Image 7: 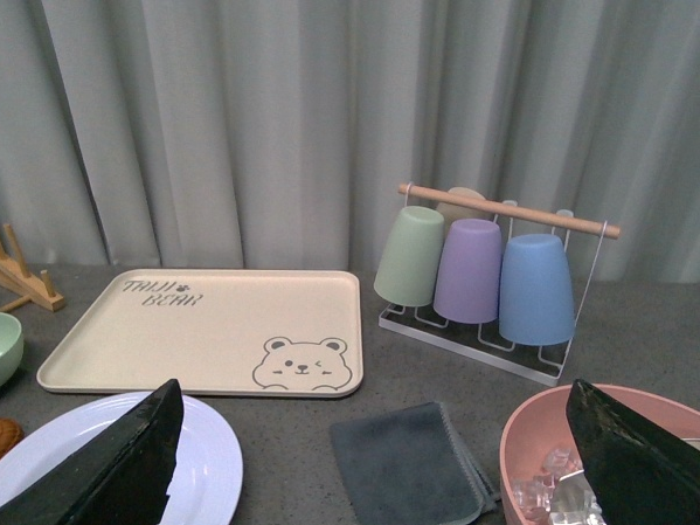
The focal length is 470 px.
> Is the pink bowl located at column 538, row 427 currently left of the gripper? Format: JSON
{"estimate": false}
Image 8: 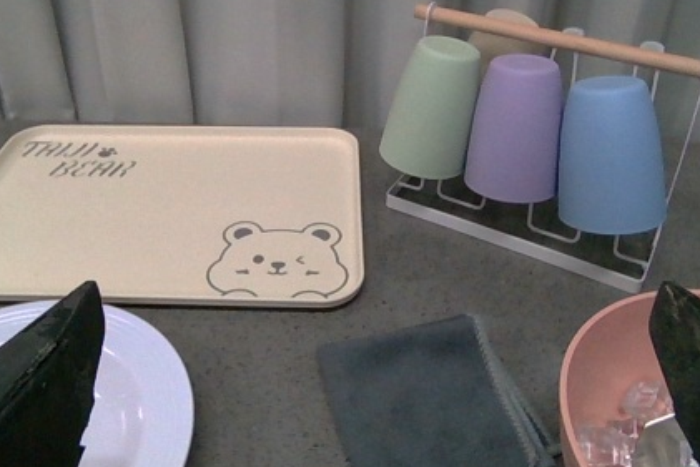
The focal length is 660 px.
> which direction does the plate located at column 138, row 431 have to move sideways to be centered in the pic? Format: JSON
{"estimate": "right"}
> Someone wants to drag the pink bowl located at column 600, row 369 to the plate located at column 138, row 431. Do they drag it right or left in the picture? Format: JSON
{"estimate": "left"}
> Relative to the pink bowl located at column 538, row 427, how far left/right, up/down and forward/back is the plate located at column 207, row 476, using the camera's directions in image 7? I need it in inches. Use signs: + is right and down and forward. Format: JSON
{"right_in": -11.1, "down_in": 1.9, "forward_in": 0.6}
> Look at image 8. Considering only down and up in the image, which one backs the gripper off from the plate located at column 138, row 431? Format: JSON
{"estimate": "up"}
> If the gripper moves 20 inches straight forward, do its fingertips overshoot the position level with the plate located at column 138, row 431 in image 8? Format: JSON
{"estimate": true}
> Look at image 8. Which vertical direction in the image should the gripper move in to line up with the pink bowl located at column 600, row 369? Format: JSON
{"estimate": "down"}
